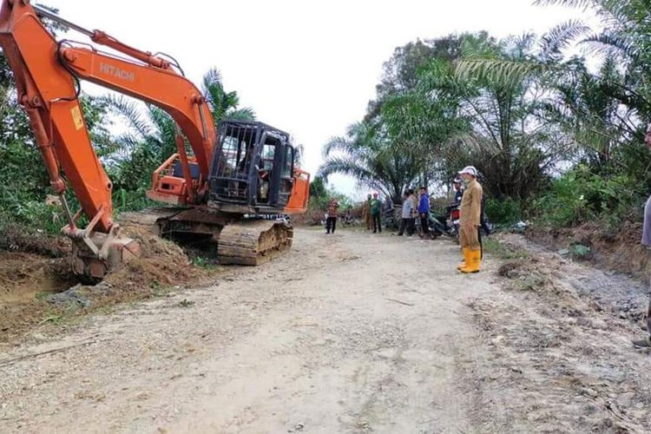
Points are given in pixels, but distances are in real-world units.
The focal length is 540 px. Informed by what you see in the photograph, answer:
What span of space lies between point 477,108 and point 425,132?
216cm

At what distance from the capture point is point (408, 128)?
62.6 ft

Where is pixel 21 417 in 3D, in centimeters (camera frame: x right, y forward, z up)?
(-185, 329, -122)

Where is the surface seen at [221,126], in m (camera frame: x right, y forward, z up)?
(-1.89, 9.86, 1.65)

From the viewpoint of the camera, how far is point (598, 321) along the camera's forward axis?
5.36 metres

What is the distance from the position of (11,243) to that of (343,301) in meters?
6.08

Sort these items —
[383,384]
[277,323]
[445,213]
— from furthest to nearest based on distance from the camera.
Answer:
[445,213]
[277,323]
[383,384]

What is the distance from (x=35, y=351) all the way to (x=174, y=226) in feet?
19.1

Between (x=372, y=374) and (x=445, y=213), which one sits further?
(x=445, y=213)

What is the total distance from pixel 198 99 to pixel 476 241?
201 inches

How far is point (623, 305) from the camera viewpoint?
20.3ft

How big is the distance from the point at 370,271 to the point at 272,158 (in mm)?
3281

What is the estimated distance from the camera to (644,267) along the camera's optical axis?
25.2ft

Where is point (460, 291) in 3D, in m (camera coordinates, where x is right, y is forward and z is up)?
(1.74, 6.96, -0.95)

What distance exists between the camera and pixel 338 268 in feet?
30.0

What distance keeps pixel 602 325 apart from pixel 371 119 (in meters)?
26.5

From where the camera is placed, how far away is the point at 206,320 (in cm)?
552

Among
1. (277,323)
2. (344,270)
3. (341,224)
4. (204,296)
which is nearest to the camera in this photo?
(277,323)

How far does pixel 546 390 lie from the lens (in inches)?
139

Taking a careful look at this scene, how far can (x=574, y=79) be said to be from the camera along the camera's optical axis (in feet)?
35.3

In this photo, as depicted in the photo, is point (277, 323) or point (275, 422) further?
point (277, 323)

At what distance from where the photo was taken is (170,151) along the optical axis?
18.7 meters

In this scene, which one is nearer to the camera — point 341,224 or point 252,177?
point 252,177
